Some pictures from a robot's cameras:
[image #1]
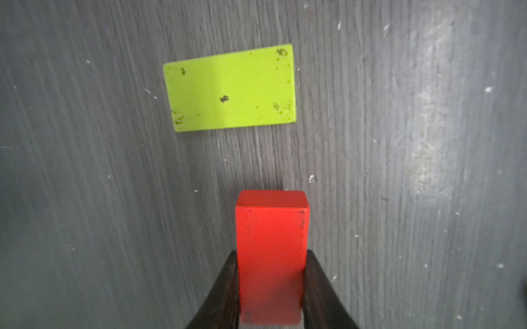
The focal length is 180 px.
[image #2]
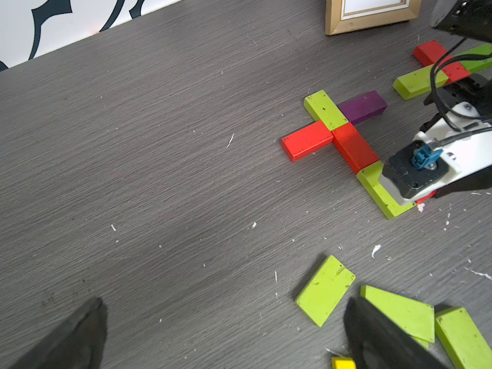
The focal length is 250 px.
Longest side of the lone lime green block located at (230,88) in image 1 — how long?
It's 5.8 centimetres long.
